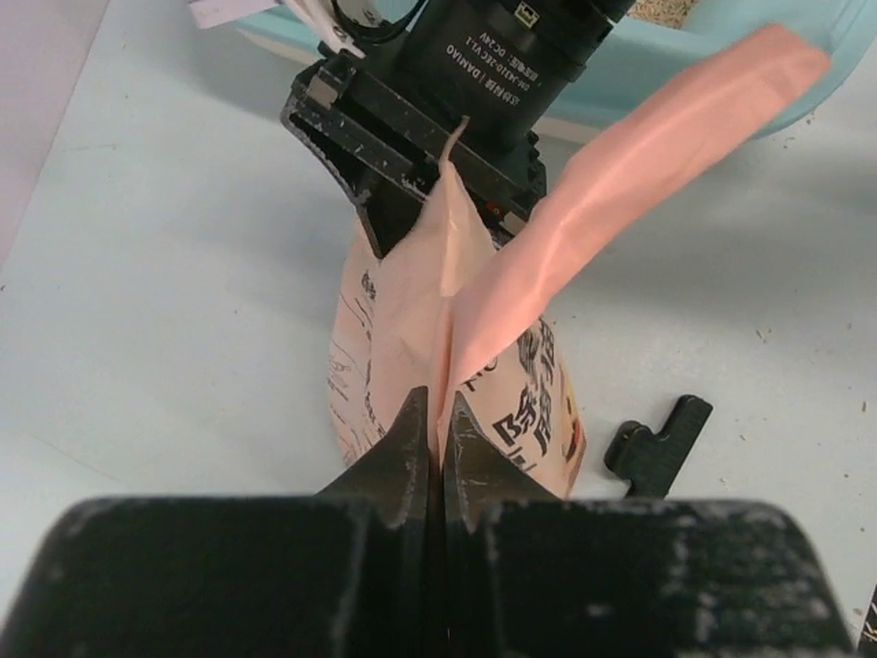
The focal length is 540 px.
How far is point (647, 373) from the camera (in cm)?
35.8
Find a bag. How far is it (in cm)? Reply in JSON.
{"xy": [467, 329], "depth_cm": 11.2}
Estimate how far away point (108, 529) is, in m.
0.034
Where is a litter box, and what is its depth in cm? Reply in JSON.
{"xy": [644, 54], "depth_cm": 26.4}
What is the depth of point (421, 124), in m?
0.179
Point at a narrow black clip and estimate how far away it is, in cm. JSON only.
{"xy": [644, 458], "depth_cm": 34.1}
